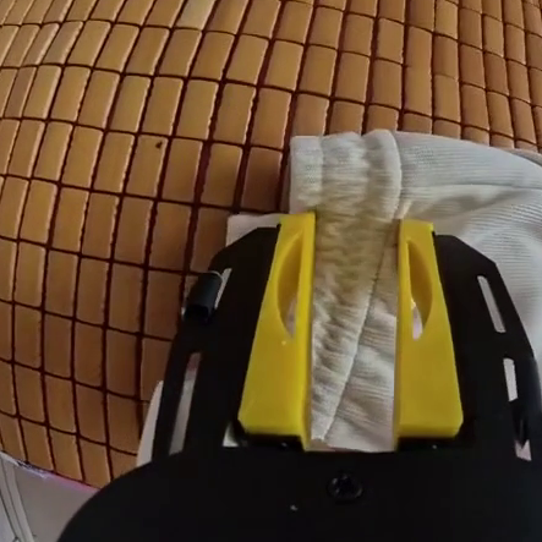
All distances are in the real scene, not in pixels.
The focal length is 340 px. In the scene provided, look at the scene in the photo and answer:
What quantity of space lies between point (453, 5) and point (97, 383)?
396 millimetres

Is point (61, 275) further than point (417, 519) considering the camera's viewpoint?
Yes

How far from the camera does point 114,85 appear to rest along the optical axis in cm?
20.8

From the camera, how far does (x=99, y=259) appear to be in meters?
0.212

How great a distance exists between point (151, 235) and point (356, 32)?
0.201 m

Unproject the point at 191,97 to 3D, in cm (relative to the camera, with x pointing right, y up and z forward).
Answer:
(-5.7, 11.0, 20.8)

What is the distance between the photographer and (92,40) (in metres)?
0.206

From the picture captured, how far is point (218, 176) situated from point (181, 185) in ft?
0.077

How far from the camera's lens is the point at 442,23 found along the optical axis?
205 mm

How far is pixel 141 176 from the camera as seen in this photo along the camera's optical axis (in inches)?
8.27

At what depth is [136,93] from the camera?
20.9 centimetres

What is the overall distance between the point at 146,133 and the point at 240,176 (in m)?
0.071

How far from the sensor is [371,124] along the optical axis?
0.206m

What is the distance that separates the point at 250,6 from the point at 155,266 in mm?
193

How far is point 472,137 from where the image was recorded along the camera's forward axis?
205mm

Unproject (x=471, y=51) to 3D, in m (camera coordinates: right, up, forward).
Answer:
(0.155, 0.176, 0.205)

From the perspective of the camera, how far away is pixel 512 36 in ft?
0.670

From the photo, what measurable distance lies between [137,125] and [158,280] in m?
0.100

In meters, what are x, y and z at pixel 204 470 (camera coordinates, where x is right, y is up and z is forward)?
(-0.013, -0.035, 0.058)

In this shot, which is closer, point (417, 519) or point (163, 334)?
point (417, 519)
